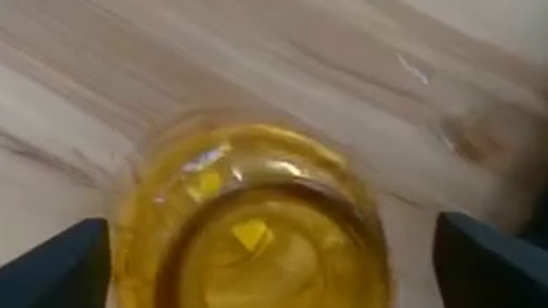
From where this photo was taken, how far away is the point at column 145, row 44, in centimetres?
19.4
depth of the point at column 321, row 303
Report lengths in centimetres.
11.7
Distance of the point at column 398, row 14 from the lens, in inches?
8.2
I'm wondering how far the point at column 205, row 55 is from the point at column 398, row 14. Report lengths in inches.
2.6
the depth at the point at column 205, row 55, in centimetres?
19.8
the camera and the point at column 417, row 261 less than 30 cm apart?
yes
